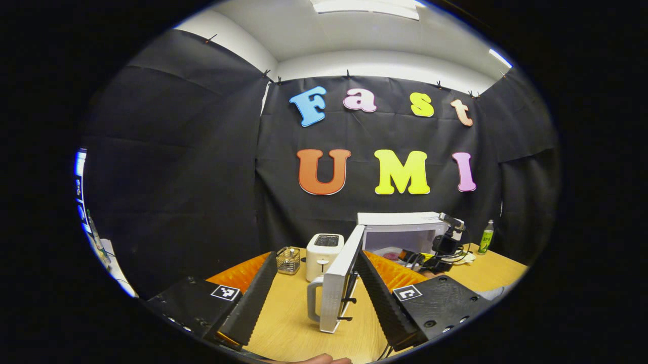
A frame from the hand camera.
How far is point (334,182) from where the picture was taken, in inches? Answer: 35.1in.
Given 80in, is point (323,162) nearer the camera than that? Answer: Yes.
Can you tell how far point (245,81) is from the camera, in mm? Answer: 757mm.
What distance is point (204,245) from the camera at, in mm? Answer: 565mm.
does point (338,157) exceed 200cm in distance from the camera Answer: No.
